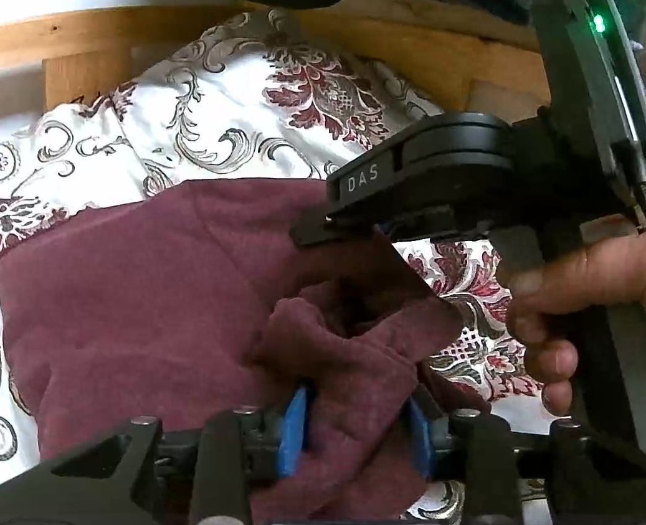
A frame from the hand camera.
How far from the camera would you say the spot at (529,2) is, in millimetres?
375 millimetres

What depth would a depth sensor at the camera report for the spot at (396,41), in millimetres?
549 millimetres

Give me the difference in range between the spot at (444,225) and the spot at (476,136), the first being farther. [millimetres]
49 millimetres

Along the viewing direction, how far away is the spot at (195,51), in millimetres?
503 millimetres

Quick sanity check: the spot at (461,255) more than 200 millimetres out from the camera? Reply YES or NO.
YES

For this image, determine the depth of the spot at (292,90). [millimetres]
464 millimetres

